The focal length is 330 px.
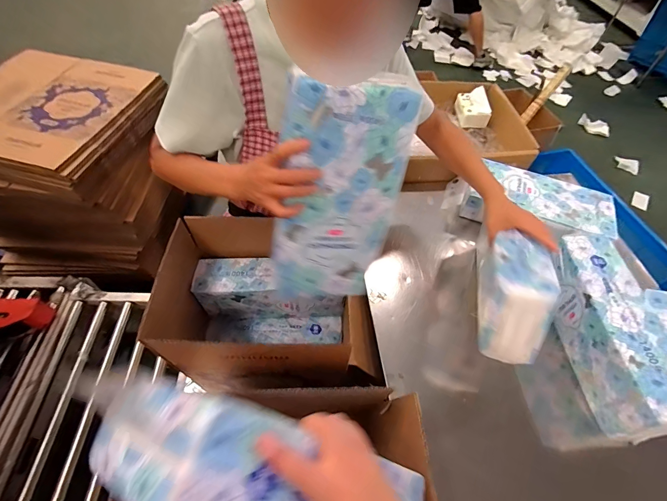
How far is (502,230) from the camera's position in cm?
63.0

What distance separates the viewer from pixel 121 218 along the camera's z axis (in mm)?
1204

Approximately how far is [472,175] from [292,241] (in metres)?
0.419

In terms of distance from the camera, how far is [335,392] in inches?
19.72

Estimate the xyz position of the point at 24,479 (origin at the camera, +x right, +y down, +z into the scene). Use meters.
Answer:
(-0.763, 0.566, 0.819)

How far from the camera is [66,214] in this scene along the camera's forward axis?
1207mm

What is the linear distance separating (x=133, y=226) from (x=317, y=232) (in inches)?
42.03

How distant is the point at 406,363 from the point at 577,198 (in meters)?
0.621

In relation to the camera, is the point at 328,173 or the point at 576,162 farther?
the point at 576,162

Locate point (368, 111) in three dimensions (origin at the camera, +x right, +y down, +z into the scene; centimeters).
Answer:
(4.3, -17.0, 40.5)

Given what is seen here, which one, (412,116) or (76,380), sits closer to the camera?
(412,116)

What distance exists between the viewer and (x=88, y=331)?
1.014 m

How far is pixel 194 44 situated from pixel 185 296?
0.476 m

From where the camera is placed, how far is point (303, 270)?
531mm

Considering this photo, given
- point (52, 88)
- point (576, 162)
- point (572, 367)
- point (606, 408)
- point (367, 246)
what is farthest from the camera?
point (576, 162)

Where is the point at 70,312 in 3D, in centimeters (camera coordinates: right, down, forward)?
(-80.9, 19.0, 102.2)

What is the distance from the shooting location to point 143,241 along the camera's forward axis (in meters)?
1.334

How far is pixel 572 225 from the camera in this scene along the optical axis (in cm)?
80.5

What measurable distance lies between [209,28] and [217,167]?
0.186 metres

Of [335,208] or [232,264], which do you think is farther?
[232,264]

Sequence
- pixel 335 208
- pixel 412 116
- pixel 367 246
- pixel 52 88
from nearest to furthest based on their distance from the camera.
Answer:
pixel 412 116 < pixel 335 208 < pixel 367 246 < pixel 52 88

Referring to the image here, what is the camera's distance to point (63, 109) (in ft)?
3.858

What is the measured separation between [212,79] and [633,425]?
86.6 cm
